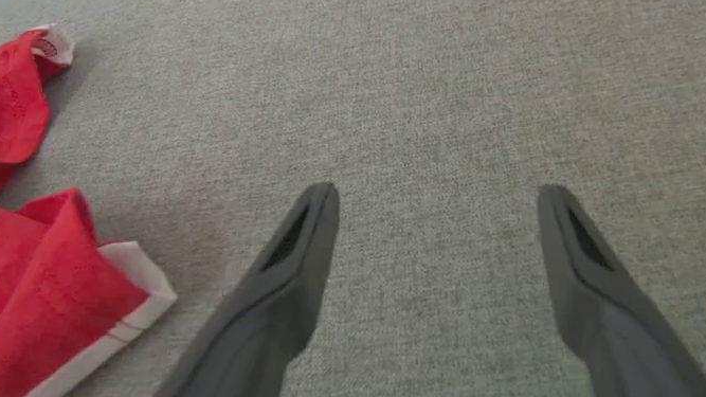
<question>Report the point-to-point distance between the spot at pixel (355, 373) and the spot at pixel (59, 155). I need it in centimeters.</question>
<answer>16.3</answer>
<question>Tell me the distance from the viewpoint to the spot at pixel (355, 373). I need it in centimeters.</question>
<answer>14.9</answer>
<question>What distance is there between the spot at pixel (343, 313) and the spot at pixel (2, 381) in centimeters?</question>
<answer>9.7</answer>
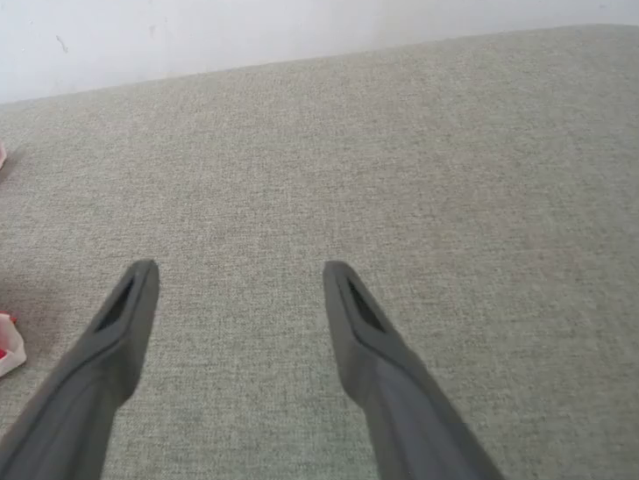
<question>Report the point-to-point distance between the spot at pixel (53, 260) and the spot at pixel (357, 68). I need it in centimeters.</question>
<answer>24.7</answer>
<question>Tell me the distance from the viewpoint to the spot at pixel (20, 231). I need it in centimeters.</question>
<answer>22.1</answer>
<question>What distance is there between the spot at pixel (523, 290) and the spot at pixel (46, 132) in centimeters?</question>
<answer>32.3</answer>
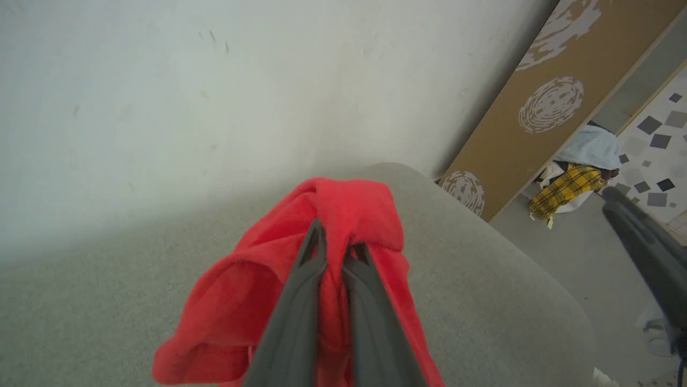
<question>Report the point-to-point distance between the spot at pixel (270, 138) and the spot at pixel (490, 73). I need it in centimeters.</question>
<answer>72.3</answer>
<question>Tell me the distance from the viewpoint to the spot at pixel (204, 15). I need it in centimeters.</question>
<answer>31.3</answer>
<question>What distance is there between the spot at pixel (428, 268) and the spot at pixel (56, 211) in centimeters?</question>
<answer>53.8</answer>
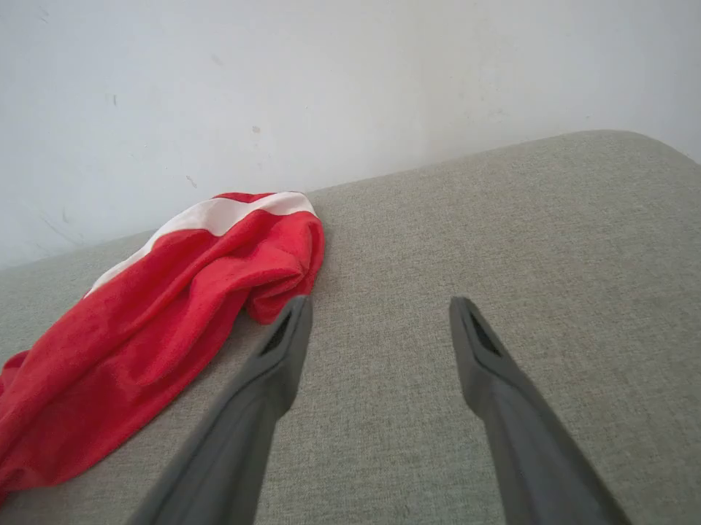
<question>Report the point-to-point distance between the spot at pixel (499, 377) and the spot at pixel (171, 378). I need it in centimeters.</question>
<answer>21.3</answer>
<question>Tell me the distance from the viewpoint to the spot at pixel (413, 200). I need it in centimeters.</question>
<answer>33.4</answer>
<question>What distance is there between the spot at pixel (464, 338) and the spot at pixel (316, 233) in centimeters?</question>
<answer>22.4</answer>
